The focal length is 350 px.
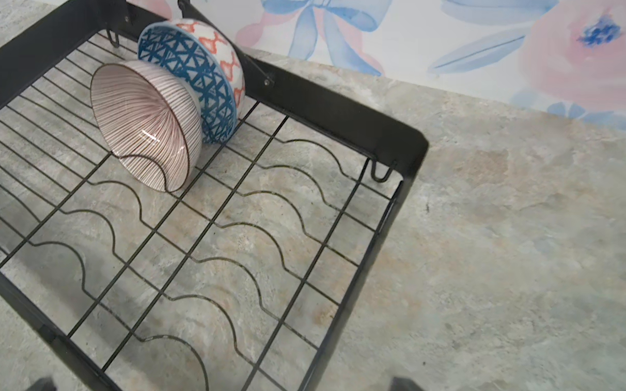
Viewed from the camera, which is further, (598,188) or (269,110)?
(598,188)

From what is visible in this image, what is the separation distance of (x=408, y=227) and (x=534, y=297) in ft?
0.346

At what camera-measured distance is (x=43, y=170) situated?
305 millimetres

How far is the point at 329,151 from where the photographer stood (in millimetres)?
353

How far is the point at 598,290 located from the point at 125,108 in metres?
0.430

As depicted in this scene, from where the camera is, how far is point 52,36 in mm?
338

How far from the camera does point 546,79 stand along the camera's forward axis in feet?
1.417

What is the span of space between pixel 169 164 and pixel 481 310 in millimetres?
292

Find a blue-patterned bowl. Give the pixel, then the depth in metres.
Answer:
[189, 76], 0.275 metres

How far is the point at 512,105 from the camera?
1.502ft

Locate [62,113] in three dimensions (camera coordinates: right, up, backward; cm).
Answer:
(-28.8, 9.0, -34.4)

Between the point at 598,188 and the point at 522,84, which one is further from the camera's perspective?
the point at 522,84

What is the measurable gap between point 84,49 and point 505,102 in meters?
0.508

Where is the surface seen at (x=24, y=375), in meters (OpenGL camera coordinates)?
(-0.221, -0.132, -0.222)

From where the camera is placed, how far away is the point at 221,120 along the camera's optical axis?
0.292 meters

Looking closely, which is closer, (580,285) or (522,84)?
(580,285)

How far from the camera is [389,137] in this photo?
33.3cm

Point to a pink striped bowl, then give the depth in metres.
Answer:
(145, 125), 0.313 metres

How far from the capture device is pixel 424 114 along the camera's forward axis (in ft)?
1.409
